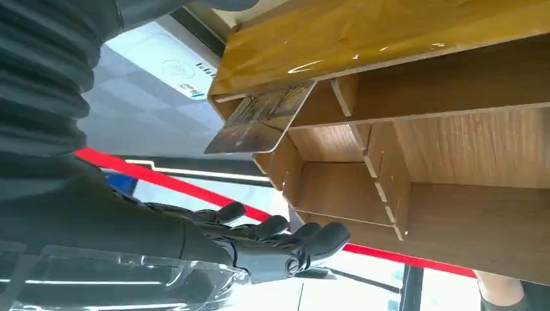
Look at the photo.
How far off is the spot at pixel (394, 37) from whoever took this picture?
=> about 0.119 meters
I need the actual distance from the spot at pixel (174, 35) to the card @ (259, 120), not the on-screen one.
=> about 0.112 meters
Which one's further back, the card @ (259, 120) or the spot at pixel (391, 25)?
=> the card @ (259, 120)
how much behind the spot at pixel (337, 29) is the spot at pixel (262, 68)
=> about 0.032 meters
